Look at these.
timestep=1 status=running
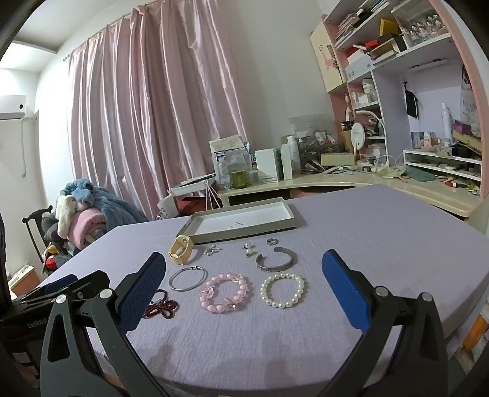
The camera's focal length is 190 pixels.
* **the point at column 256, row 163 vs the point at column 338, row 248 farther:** The point at column 256, row 163
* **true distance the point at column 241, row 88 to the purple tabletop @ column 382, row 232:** 128.4 cm
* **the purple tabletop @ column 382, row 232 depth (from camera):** 31.3 cm
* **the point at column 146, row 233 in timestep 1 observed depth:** 58.4 cm
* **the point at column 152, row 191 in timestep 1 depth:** 131.5 cm
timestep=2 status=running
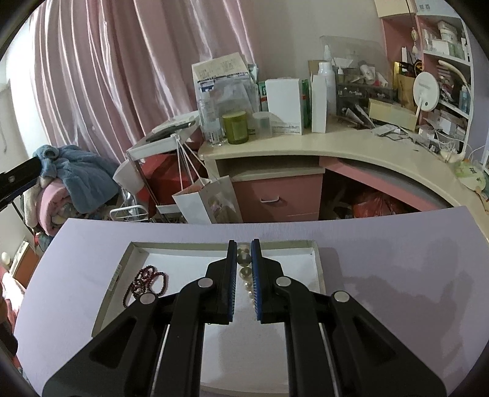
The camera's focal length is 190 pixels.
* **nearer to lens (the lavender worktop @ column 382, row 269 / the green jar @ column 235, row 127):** The lavender worktop
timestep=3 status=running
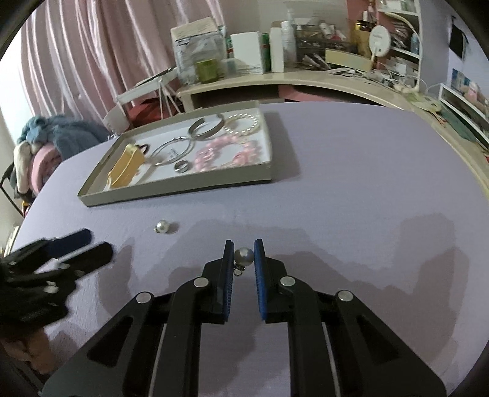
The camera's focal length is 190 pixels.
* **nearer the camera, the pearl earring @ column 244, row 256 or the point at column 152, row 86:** The pearl earring @ column 244, row 256
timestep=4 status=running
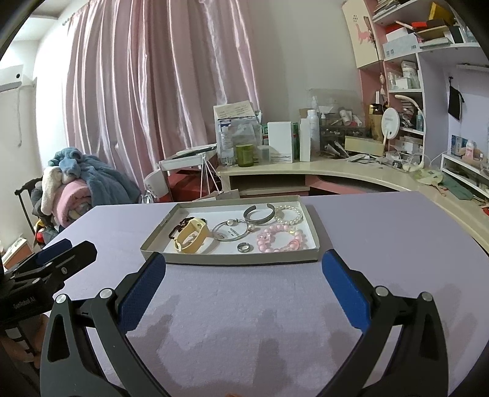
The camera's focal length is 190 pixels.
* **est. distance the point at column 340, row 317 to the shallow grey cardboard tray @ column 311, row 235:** 15.6 cm
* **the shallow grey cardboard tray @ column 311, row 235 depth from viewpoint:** 30.3 cm
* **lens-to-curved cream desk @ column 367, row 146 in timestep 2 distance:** 47.1 cm
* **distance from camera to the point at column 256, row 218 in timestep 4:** 39.7 cm
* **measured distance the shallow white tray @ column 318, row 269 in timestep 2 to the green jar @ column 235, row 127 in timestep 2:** 47.7 cm
